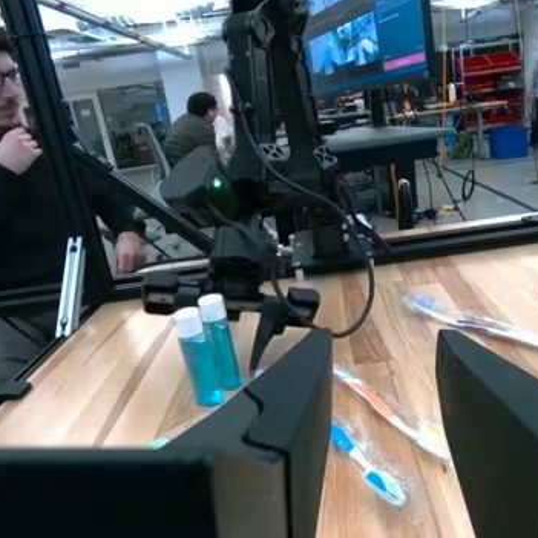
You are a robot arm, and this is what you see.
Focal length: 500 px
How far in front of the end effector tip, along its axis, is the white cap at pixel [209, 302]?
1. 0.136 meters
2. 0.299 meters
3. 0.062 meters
2. 0.299 meters

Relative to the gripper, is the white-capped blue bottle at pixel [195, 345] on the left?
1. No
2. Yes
2. Yes

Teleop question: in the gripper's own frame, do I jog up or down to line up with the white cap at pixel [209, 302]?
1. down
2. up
1. down

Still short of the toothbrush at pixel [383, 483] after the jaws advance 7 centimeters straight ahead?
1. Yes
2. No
1. Yes

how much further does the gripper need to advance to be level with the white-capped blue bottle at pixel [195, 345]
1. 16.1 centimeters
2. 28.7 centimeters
2. 28.7 centimeters

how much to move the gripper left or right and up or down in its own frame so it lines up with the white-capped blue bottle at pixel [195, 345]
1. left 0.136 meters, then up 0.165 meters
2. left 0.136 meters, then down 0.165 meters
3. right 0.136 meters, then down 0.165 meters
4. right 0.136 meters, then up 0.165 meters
2. left 0.136 meters, then down 0.165 meters

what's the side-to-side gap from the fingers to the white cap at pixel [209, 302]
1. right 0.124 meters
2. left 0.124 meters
2. left 0.124 meters

